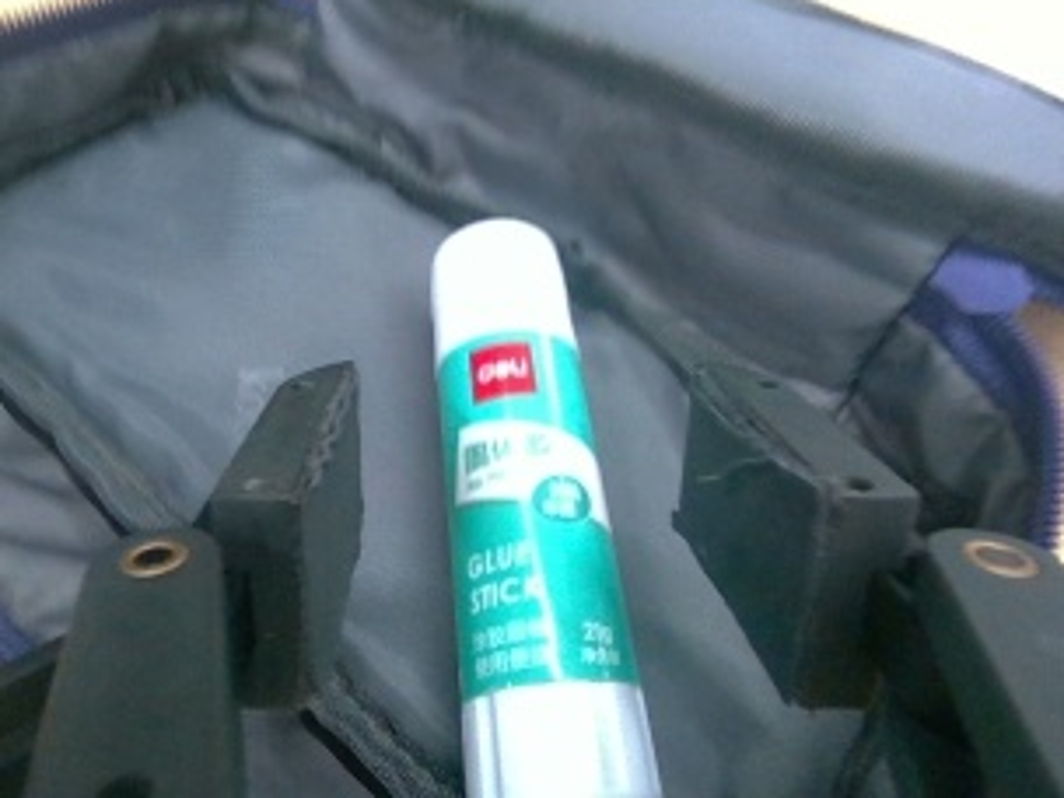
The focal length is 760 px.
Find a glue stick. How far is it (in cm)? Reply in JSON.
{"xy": [558, 740], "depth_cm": 8.5}
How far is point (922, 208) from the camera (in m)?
0.127
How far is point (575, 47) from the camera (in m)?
0.157
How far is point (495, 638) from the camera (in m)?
0.098
